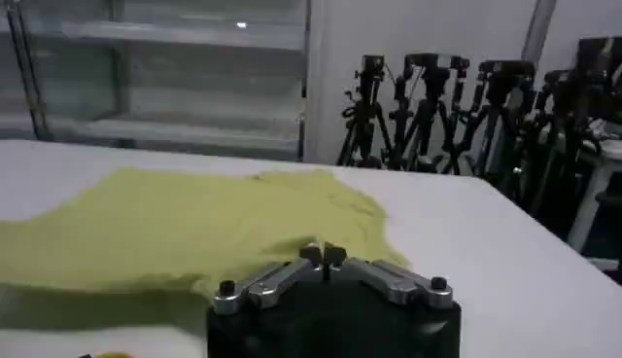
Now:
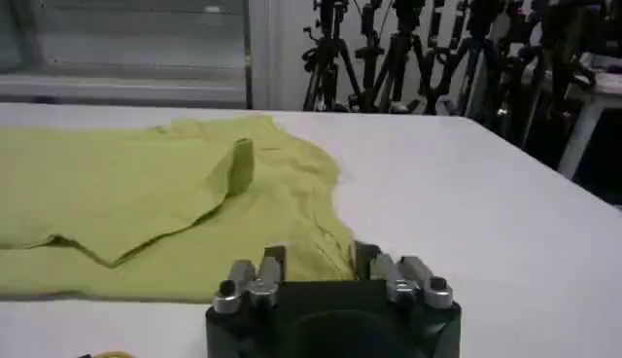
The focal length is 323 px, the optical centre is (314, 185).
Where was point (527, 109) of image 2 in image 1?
[541, 168]
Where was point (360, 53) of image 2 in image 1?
[392, 115]
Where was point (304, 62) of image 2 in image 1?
[344, 119]
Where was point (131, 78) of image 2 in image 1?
[202, 127]
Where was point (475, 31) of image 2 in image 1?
[493, 100]
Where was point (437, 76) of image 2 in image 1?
[460, 134]
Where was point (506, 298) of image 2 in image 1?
[493, 297]
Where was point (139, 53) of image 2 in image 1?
[205, 104]
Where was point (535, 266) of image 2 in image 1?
[515, 283]
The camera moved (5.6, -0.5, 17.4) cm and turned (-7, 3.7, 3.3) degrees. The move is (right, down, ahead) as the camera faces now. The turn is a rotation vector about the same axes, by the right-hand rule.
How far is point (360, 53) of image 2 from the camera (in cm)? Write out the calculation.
Same point in image 1: (392, 115)
Lens distortion: small
Without the rotation = (392, 115) rotated by (7, -3.7, -3.3) degrees = (367, 70)
Disparity in y = 70 - 53 = 17 px
Pixels from centre = 70 - 185 = -115 px
Depth = (focal length * move down - pixels from centre * move ahead) / disparity = (323 * (-0.5) - (-115) * 17.4) / 17 = (-161.5 - (-2001)) / 17 = 1839.5 / 17 = 108.2 cm
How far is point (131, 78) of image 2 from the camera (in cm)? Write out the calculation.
Same point in image 1: (202, 127)
Lens distortion: small
Without the rotation = (202, 127) rotated by (7, -3.7, -3.3) degrees = (170, 91)
Disparity in x = 170 - 131 = 39 px
Pixels from centre = 170 - 314 = -144 px
Depth = (focal length * move right - pixels from centre * move ahead) / disparity = (323 * 5.6 - (-144) * 17.4) / 39 = (1808.8 - (-2505.6)) / 39 = 4314.4 / 39 = 110.6 cm
